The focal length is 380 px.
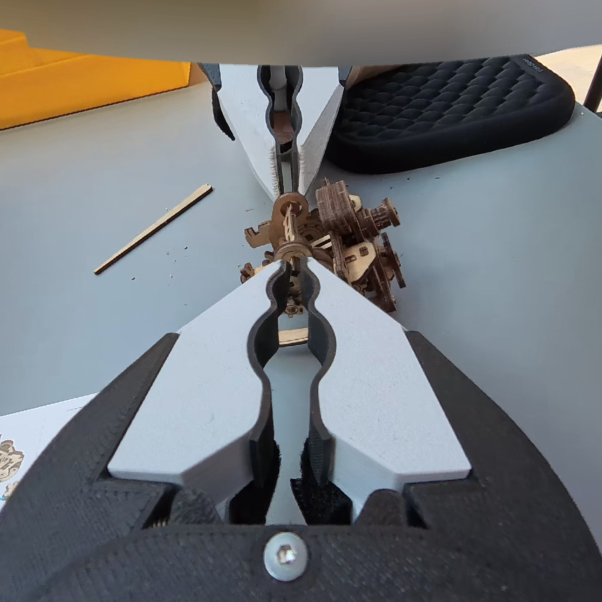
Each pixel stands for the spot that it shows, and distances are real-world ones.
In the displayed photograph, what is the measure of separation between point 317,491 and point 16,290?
0.24 meters

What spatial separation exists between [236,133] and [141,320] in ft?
0.39

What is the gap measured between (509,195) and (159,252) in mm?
230

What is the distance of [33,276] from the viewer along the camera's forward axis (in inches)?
10.23

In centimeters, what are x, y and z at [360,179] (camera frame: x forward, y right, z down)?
(26.7, 4.3, -8.7)

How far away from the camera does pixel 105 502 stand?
0.06 meters

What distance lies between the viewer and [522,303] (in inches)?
7.46

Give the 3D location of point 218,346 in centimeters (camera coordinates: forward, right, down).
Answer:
(9.2, -2.0, 1.1)

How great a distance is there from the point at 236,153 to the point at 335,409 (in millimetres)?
285

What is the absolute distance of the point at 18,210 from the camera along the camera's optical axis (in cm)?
31.4

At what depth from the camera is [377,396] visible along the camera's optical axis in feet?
0.26

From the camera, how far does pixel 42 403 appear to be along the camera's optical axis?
198 millimetres

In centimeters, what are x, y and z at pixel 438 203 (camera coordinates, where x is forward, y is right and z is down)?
(24.1, 8.9, -6.3)

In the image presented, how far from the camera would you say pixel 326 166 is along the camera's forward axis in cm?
28.3

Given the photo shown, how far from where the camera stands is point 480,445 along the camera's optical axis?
69 mm

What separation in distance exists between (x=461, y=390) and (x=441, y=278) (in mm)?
137

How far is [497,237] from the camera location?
217mm
